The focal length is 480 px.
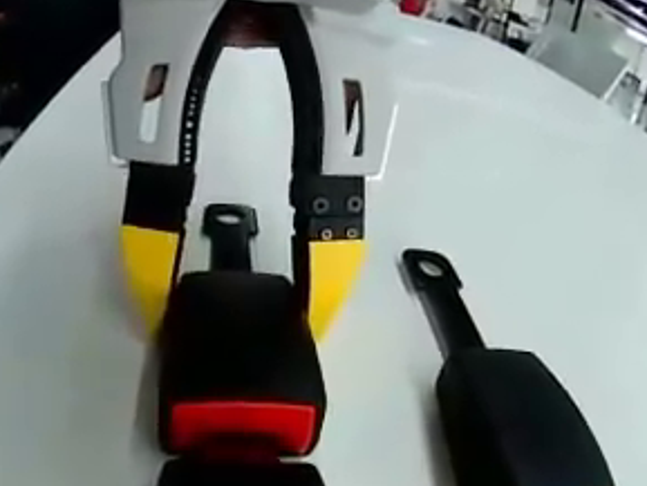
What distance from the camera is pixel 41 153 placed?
0.307m

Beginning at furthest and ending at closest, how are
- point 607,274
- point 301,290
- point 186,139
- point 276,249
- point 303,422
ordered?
point 607,274, point 276,249, point 301,290, point 186,139, point 303,422

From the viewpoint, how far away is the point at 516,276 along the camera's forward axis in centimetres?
28.1

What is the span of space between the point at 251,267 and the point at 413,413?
10.0cm

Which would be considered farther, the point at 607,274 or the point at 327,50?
the point at 607,274

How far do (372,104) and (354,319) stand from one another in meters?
0.096

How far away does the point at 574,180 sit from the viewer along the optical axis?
18.27 inches

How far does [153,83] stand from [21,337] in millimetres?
115

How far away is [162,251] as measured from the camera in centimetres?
16.0

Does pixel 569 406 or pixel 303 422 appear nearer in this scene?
pixel 303 422

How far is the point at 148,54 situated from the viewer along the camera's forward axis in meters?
0.145

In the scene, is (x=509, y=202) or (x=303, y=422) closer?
(x=303, y=422)

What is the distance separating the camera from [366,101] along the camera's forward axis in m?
0.171

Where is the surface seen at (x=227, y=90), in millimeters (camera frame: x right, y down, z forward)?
(-92, -160, 469)

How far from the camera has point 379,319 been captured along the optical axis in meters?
0.218

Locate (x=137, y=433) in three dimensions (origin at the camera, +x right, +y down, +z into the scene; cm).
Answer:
(-6.2, 6.3, 14.2)

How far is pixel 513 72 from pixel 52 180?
3.092ft

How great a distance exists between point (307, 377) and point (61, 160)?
25.9cm

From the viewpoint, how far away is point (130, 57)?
0.144 meters

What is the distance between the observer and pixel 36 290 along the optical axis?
0.620ft

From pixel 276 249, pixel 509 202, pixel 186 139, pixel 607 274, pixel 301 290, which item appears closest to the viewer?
pixel 186 139

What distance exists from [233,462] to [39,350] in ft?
0.331

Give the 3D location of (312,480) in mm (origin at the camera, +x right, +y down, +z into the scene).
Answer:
(-1, 64, 118)
